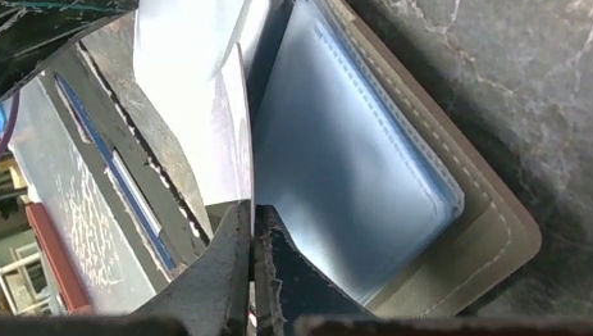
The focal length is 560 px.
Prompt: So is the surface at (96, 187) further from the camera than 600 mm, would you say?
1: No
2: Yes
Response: 1

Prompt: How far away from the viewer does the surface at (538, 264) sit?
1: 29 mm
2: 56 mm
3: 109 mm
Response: 3

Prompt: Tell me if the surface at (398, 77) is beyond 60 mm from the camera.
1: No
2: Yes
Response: 2

